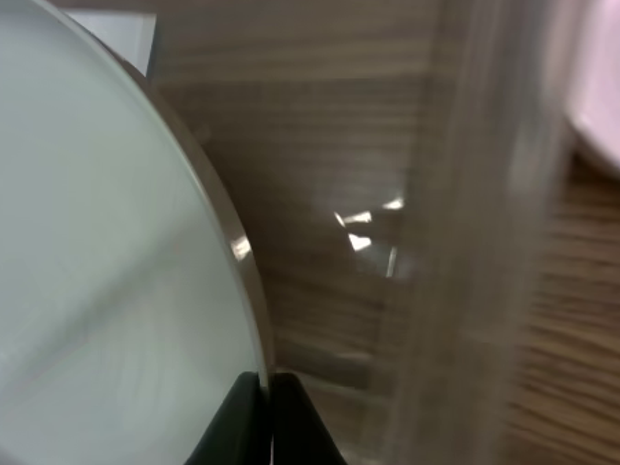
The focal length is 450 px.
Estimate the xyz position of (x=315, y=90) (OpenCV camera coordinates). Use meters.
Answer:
(0.002, -0.068, 0.215)

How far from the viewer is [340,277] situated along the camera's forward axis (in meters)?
0.213

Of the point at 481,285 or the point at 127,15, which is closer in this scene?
the point at 481,285

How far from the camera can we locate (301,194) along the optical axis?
0.216 m

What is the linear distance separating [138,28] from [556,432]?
0.907ft

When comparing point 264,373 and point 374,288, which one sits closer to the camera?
point 264,373

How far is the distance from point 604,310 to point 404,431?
9.7 centimetres

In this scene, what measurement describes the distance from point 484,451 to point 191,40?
0.786 ft

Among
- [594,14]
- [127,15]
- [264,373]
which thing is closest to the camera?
[264,373]

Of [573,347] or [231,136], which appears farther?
[231,136]

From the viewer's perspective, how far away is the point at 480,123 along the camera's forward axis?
0.665 feet

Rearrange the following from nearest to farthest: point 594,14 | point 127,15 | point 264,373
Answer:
point 264,373
point 594,14
point 127,15

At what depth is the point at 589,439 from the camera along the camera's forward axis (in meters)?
0.195

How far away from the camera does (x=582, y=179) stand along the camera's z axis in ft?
0.642

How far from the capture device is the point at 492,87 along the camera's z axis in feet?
0.662

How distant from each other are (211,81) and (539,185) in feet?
0.524

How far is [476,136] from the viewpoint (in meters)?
0.203

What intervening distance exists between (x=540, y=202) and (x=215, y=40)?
17.0cm

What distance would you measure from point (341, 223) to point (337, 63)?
7.5 centimetres

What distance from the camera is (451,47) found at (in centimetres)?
20.4

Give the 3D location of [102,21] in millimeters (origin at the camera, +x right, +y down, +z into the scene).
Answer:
(-115, -117, 235)

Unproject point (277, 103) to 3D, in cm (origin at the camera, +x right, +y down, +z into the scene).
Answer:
(-1.7, -6.3, 21.8)

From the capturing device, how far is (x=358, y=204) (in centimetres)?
21.1
